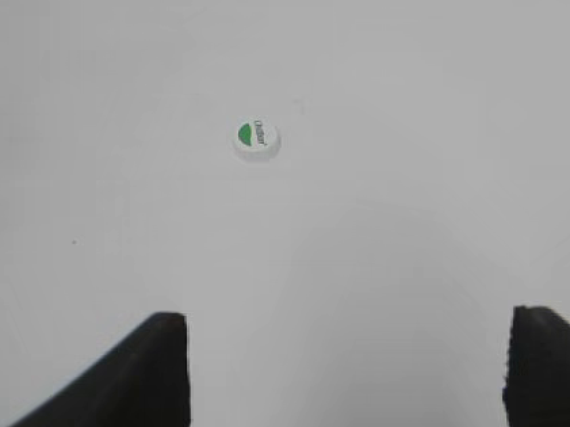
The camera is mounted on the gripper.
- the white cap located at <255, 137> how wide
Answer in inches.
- approx. 1.2 inches
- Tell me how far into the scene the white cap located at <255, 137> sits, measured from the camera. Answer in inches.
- approx. 17.7 inches
